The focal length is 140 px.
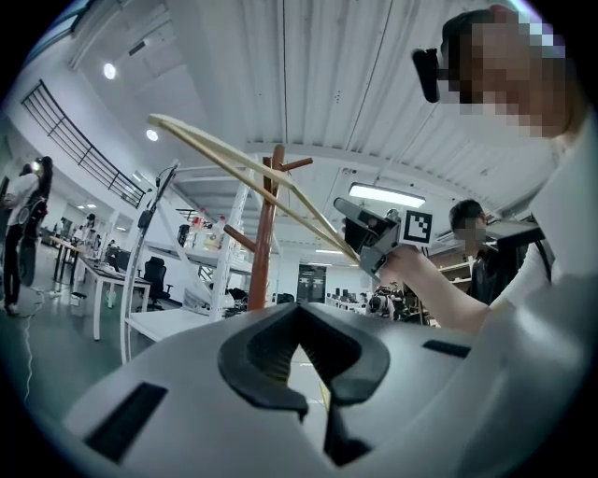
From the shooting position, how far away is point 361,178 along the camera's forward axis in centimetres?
189.8

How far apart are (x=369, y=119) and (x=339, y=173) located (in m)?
0.84

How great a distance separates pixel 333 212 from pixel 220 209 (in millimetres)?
2373

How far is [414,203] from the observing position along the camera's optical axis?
1699mm

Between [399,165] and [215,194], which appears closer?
[215,194]

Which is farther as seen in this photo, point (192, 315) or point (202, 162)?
point (202, 162)

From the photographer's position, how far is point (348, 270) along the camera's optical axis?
531.7cm

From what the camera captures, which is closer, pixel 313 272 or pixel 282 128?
pixel 282 128

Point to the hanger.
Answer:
(234, 158)

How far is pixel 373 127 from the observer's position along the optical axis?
1153 mm

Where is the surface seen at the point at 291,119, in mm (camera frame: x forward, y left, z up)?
(1195, 58, 1200)

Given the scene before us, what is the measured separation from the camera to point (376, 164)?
1465 mm

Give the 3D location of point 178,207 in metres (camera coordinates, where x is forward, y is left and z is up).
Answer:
(3.168, 3.255, 0.817)

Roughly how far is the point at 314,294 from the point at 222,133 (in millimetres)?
5176

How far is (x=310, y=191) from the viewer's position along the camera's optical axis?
7.686 feet

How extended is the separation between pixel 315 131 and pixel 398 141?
96.9cm

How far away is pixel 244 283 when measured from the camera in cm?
222.5

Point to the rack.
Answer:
(265, 251)

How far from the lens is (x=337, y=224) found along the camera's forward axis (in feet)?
10.78
